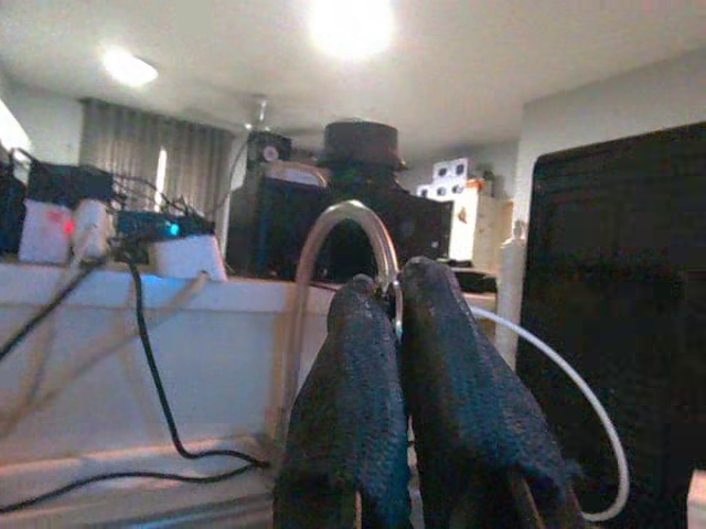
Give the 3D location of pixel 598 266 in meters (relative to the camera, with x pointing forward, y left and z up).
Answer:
(0.521, -0.282, -0.001)

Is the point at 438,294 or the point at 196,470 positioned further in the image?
the point at 196,470

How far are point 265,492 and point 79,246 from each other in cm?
32.7

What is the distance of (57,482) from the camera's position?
45.3 cm

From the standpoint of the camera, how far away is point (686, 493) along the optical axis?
17.29 inches

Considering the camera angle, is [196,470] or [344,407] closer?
[344,407]

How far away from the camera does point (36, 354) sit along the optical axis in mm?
430

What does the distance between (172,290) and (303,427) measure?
44.3cm

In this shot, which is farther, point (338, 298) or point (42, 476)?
point (42, 476)

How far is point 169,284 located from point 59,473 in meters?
0.219

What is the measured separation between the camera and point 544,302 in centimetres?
58.2

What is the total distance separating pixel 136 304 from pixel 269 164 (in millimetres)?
296

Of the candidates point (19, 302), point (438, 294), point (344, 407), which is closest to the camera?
point (344, 407)

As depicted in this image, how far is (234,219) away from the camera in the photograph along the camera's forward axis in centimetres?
70.0

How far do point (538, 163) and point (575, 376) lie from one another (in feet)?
0.992

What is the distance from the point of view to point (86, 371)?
45.7 centimetres

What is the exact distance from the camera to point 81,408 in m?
0.461

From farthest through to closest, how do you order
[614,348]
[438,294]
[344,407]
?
1. [614,348]
2. [438,294]
3. [344,407]

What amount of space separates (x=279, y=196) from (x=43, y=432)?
38.2cm

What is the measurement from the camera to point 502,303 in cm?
64.7

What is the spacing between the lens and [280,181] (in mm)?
637

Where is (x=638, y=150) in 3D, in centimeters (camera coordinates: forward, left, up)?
(48.5, -30.6, 12.5)

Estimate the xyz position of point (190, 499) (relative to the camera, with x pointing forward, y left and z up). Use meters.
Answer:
(0.471, 0.172, -0.245)
